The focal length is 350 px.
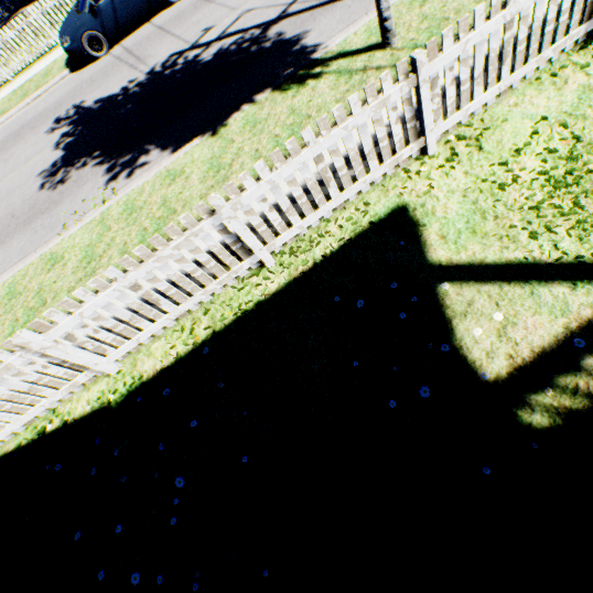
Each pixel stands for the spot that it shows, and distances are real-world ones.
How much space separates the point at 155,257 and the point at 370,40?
5.32 meters

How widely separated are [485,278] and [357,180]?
6.25ft

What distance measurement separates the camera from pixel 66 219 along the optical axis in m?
7.49

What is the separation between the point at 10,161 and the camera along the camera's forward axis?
1040 centimetres

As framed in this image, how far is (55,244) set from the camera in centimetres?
696

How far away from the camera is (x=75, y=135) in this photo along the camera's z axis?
30.9ft

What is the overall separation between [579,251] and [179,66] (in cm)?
964

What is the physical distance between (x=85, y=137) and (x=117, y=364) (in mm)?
7124

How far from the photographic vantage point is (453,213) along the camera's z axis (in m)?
3.89

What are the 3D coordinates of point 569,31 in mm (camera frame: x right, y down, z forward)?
(3294, -3197, 3955)

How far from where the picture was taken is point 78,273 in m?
6.18

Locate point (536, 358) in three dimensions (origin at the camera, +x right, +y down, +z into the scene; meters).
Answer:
(2.08, 0.54, 2.94)

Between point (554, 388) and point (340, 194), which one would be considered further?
point (340, 194)

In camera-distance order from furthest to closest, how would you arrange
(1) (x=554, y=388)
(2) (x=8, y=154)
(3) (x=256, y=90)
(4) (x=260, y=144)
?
(2) (x=8, y=154) → (3) (x=256, y=90) → (4) (x=260, y=144) → (1) (x=554, y=388)

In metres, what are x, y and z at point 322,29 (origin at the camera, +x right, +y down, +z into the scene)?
(0.54, -5.44, 6.98)

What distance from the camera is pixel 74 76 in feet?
39.1

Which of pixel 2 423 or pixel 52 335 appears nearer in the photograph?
pixel 52 335

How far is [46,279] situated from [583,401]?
306 inches

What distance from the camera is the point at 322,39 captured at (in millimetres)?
6807

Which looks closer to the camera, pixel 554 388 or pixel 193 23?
pixel 554 388

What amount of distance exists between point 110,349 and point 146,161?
174 inches

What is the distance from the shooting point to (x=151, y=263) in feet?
12.8

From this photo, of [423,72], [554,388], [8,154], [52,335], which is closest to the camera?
[554,388]
